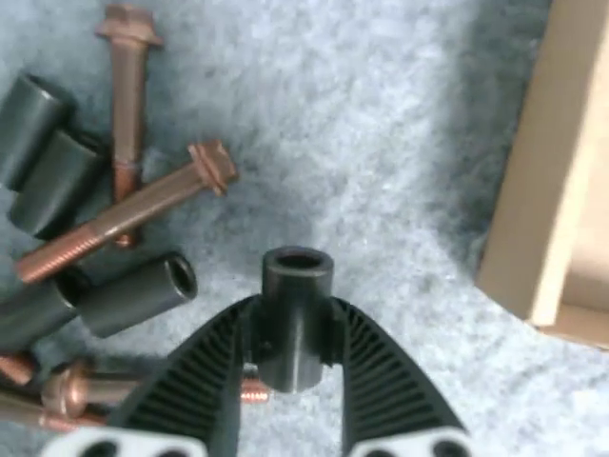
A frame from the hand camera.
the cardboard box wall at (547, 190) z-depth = 0.106 metres
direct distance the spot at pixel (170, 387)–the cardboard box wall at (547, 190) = 0.097 metres
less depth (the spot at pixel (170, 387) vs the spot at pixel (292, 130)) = The spot at pixel (170, 387)
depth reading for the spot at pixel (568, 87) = 0.107 metres
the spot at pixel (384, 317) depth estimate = 0.145 metres
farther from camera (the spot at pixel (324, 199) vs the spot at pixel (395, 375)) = The spot at pixel (324, 199)
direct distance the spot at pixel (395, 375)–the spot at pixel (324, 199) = 0.065 metres
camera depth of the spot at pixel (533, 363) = 0.145 metres
